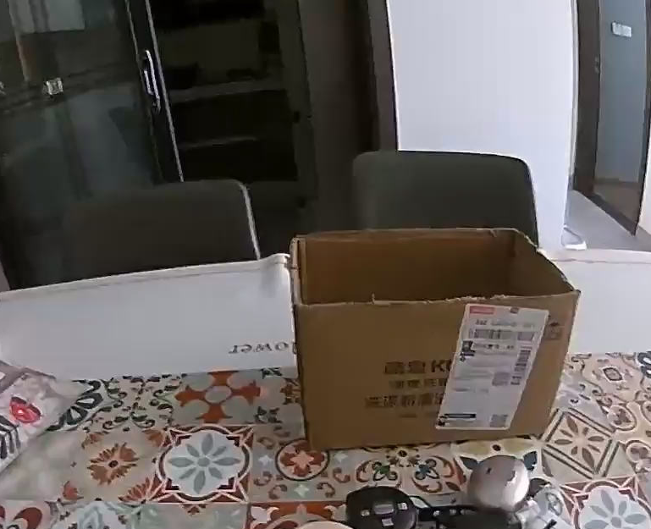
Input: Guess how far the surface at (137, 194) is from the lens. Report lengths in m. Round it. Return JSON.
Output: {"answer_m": 0.90}
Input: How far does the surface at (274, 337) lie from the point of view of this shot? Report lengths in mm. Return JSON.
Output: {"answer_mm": 641}
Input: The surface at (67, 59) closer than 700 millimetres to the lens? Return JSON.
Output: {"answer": false}
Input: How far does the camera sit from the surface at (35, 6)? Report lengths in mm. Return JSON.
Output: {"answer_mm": 1443}
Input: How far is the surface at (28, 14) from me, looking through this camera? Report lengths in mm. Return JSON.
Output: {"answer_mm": 1451}
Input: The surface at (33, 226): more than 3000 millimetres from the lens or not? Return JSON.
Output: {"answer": false}
